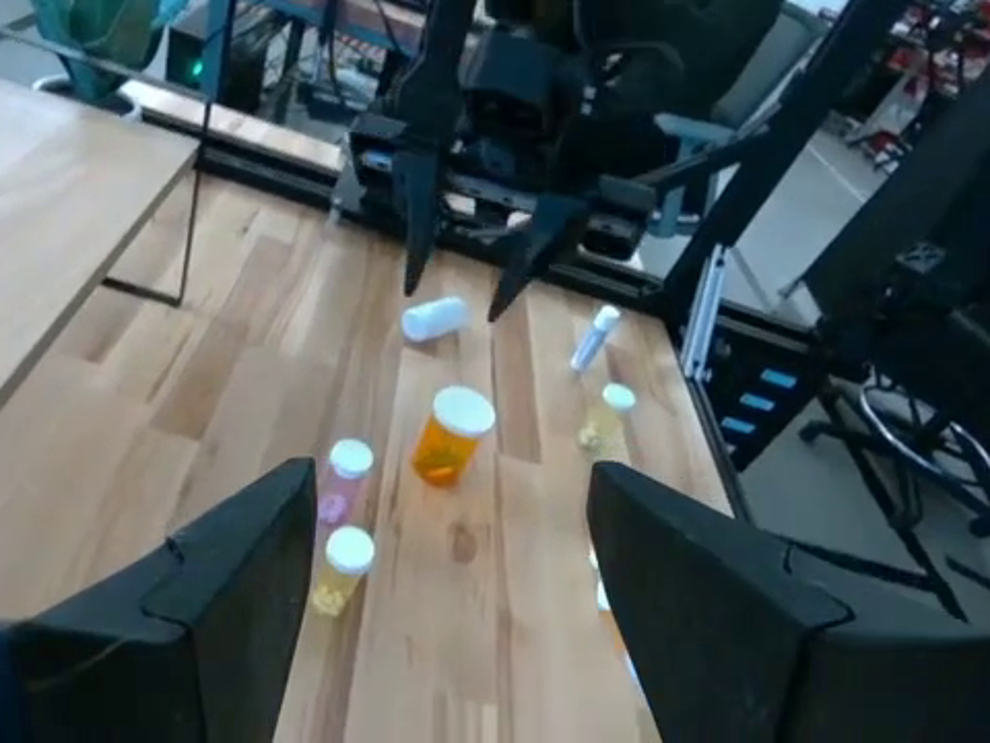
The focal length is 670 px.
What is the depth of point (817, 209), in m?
4.342
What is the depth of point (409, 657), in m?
0.405
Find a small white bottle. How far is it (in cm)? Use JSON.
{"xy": [434, 318], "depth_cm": 63.4}
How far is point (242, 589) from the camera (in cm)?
6.8
